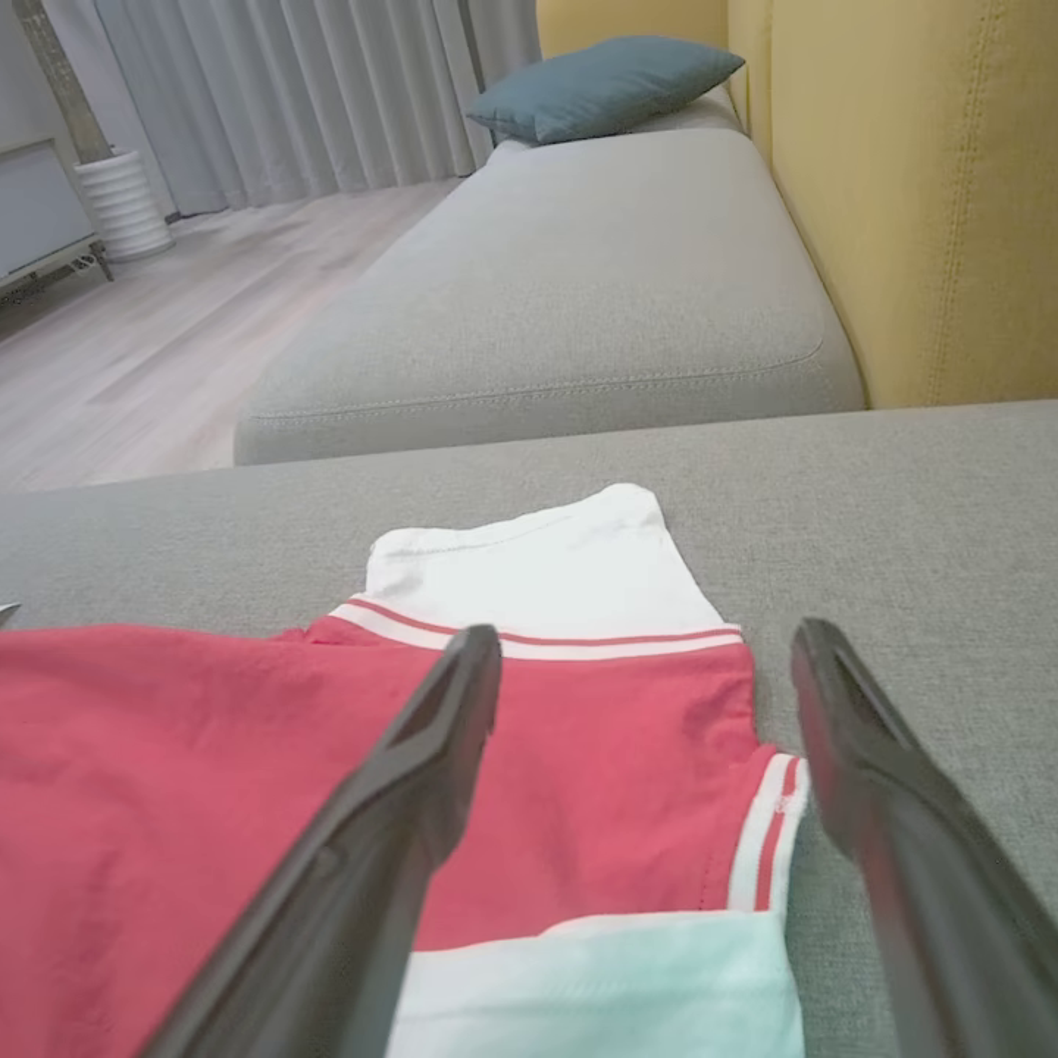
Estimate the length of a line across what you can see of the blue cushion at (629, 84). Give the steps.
Real size ≈ 60.7 cm
Endpoints: (468, 107), (737, 69)
Apparent size = √((737 − 468)² + (107 − 69)²) = 272 px
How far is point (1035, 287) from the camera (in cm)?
46.1
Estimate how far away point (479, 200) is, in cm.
106.2
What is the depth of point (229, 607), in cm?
32.4
